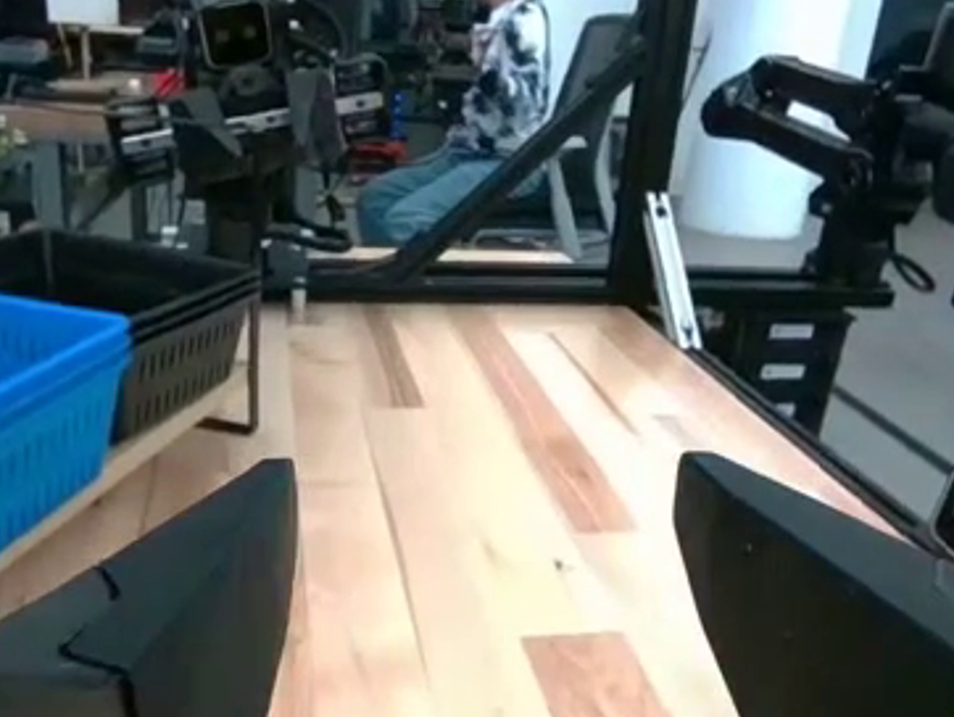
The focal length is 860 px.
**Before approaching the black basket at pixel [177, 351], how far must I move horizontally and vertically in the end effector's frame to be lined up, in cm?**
Left 11.9 cm, down 8.5 cm

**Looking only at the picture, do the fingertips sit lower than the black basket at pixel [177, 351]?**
Yes

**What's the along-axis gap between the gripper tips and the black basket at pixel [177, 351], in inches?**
About 11.1 in

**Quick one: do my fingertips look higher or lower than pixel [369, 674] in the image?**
Higher

